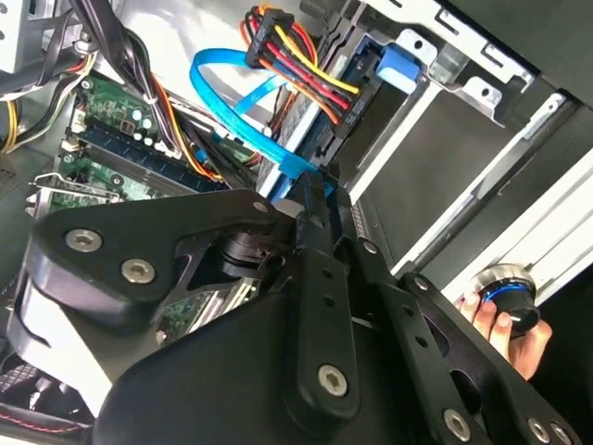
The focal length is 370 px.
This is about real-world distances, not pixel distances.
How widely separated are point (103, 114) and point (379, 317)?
0.29m

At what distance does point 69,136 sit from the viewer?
0.30 meters

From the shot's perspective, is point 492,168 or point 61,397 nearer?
point 492,168

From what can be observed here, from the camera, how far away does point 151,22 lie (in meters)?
0.28

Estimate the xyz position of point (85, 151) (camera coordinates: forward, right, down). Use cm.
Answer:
(30.6, -17.5, -5.8)

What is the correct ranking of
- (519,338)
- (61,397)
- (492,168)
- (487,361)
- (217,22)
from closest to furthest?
(487,361) < (492,168) < (217,22) < (61,397) < (519,338)

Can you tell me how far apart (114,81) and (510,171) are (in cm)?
28.9

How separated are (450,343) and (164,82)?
0.958 feet

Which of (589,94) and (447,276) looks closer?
(589,94)

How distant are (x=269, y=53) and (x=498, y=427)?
0.482 ft

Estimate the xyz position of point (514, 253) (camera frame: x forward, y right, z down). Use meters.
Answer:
(0.401, 0.242, 0.036)

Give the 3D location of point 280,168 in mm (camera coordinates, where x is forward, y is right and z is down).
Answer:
(159, -6, -23)

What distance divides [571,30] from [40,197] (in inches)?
14.52

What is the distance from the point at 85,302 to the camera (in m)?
0.06

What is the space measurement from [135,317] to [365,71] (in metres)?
0.13

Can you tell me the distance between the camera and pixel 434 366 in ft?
0.25

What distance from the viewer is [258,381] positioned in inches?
2.53

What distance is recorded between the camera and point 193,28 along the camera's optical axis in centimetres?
28.1

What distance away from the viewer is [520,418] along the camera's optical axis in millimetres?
79

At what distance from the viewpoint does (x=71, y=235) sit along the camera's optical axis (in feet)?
0.22

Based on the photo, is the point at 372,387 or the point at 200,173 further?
the point at 200,173

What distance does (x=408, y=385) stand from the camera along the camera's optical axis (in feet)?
0.24

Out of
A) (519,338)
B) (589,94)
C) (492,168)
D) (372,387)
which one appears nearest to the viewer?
(372,387)
